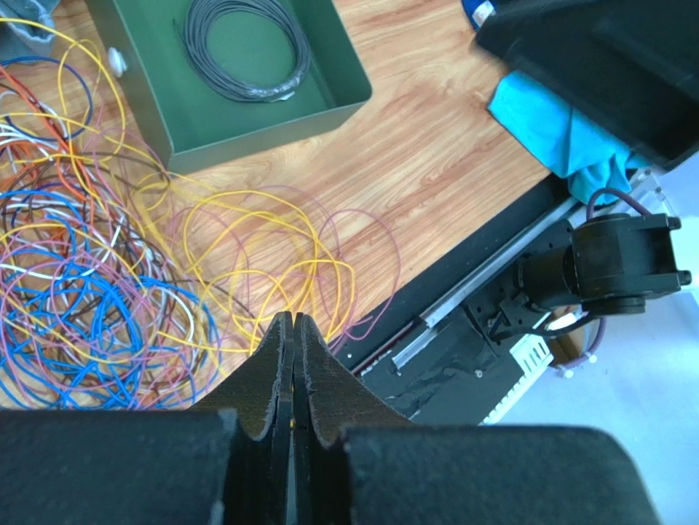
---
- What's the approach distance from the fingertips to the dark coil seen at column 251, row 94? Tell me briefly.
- 31.4 cm ahead.
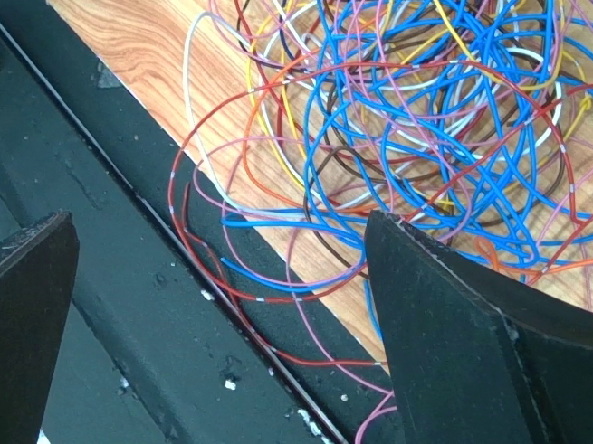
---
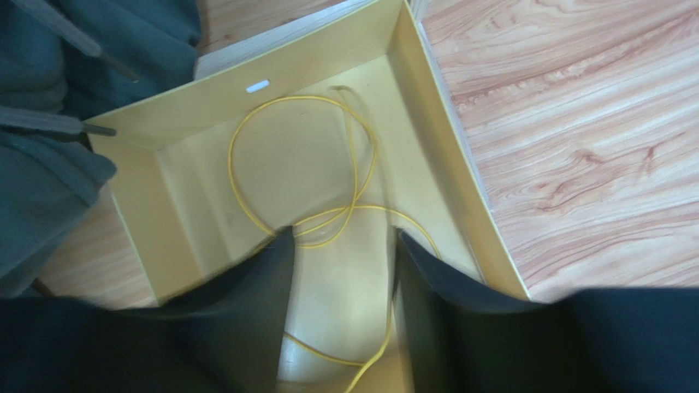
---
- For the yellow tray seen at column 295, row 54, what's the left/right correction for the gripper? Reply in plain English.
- 2.7 cm to the left to line up with the yellow tray seen at column 295, row 54.
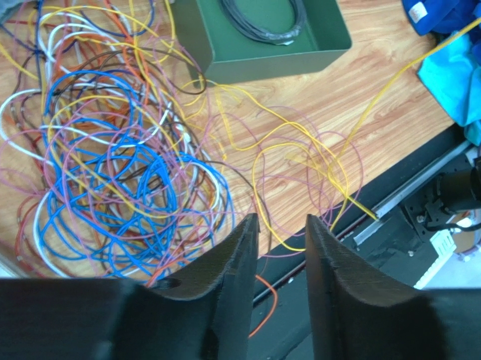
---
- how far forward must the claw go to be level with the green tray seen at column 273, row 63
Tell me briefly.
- I'd say 25.1 cm.
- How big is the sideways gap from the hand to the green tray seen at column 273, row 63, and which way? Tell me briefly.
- Just about 1.2 cm to the left.
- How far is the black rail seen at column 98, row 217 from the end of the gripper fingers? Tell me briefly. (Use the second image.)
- 19.2 cm, roughly.
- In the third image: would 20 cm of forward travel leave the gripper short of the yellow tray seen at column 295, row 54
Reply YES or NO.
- NO
